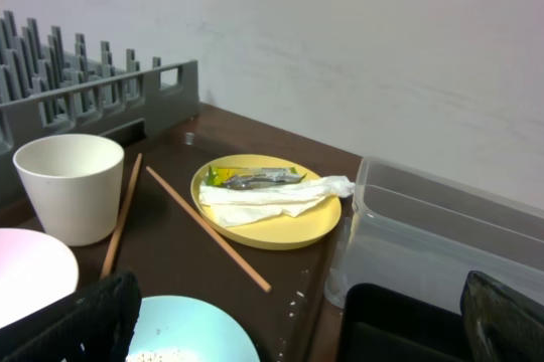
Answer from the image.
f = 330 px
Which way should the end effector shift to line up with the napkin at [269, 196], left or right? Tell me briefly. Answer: Looks like left.
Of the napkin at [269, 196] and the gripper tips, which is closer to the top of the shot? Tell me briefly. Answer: The napkin at [269, 196] is closer to the top edge than the gripper tips.
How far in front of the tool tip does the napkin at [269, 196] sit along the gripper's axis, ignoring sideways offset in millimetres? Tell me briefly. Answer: Roughly 285 millimeters.
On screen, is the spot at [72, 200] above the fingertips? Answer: Yes.
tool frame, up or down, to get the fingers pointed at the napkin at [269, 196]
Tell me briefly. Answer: You'd move down.
